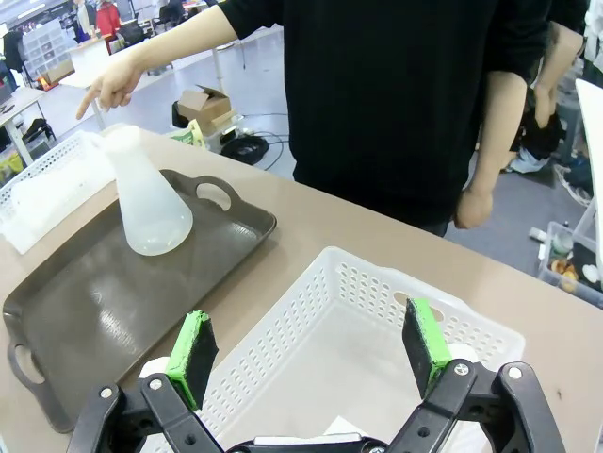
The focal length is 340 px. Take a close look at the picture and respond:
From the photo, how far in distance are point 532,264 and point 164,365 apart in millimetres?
1724

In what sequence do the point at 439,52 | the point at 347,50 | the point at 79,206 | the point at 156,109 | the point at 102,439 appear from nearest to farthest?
1. the point at 102,439
2. the point at 439,52
3. the point at 347,50
4. the point at 79,206
5. the point at 156,109

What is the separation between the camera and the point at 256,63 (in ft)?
12.346

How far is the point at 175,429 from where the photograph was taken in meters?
0.071

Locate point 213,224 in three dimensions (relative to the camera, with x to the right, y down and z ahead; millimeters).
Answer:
(-130, -15, 490)

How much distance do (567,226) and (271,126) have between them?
2125mm

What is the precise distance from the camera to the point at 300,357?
0.338 m

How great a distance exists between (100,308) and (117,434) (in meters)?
0.393

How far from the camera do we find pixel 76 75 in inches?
64.24

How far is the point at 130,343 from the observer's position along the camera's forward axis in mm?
361

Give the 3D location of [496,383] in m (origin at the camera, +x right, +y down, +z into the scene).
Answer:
(0.056, 0.043, 0.081)

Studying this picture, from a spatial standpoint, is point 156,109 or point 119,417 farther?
point 156,109

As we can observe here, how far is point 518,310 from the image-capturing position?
1.117 feet

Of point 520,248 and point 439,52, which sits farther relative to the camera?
point 520,248

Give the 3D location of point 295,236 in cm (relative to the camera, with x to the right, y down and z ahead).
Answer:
(-1.0, 0.3, 46.2)

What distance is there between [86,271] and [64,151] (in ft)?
1.316

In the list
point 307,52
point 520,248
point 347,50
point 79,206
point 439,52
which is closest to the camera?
point 439,52

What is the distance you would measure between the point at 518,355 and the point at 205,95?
2.273 metres

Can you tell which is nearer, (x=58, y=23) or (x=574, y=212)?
(x=574, y=212)

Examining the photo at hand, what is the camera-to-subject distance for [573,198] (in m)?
1.630

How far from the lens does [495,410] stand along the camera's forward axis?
79 mm

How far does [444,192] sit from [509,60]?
0.812 feet

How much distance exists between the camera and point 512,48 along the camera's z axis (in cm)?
36.0
